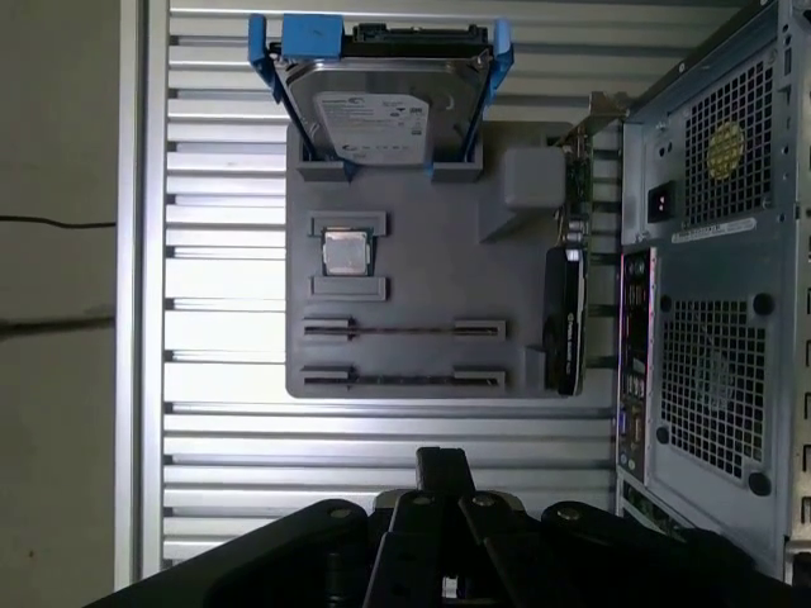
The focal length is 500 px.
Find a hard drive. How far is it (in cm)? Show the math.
Pixel: (375, 95)
Edge pixels: (271, 87), (493, 96)
Apparent size = √((493 − 271)² + (96 − 87)²) = 222 px
True size ≈ 11.0 cm
Distance from the camera = focal length × true size ÷ apparent size = 500 × 11.0 ÷ 222 = 24.8 cm
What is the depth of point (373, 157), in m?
0.34
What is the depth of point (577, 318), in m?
0.30
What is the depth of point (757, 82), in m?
0.25
